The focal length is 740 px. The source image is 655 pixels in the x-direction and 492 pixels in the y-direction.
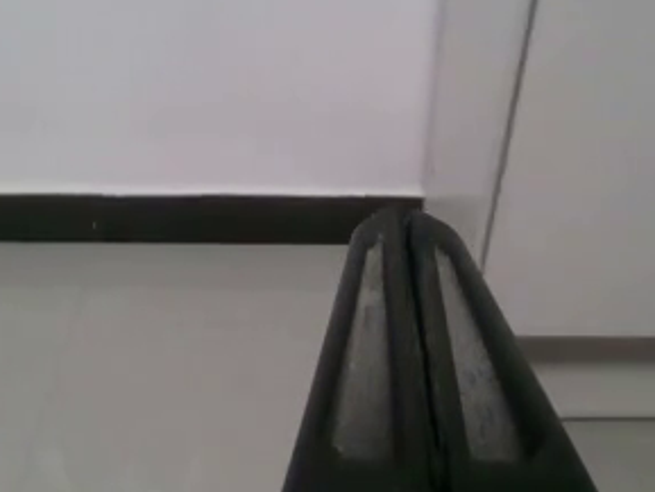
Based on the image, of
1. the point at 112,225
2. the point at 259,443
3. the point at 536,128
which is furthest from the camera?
the point at 112,225

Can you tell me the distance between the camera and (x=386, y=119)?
72.3 cm

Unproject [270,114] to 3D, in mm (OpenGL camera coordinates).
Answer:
(-56, 127, -719)

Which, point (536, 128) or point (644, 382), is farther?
point (644, 382)

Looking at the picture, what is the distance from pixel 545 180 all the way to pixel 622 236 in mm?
83

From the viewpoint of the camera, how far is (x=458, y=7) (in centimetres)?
55.2

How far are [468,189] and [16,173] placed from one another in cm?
47.7

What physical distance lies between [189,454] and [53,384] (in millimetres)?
154

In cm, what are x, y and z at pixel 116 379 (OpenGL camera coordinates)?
(-20.0, -12.6, -69.6)

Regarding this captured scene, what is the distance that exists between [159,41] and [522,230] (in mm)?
373

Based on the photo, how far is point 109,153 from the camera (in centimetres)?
74.4

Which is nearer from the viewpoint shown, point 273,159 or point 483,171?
point 483,171

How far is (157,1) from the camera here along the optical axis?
64.4 cm

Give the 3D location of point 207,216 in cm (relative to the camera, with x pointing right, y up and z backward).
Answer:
(-12.9, 3.1, -78.7)

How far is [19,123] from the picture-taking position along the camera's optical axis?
0.721m

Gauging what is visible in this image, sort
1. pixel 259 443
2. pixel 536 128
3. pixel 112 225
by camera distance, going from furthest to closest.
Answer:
pixel 112 225 > pixel 259 443 > pixel 536 128

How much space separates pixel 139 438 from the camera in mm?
655

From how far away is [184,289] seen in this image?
770 millimetres

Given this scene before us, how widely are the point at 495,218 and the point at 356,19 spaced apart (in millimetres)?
260

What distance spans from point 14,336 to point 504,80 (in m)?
0.543

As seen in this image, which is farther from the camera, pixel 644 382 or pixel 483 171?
pixel 644 382

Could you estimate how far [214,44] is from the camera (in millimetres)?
671

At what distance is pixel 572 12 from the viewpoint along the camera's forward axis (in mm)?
392
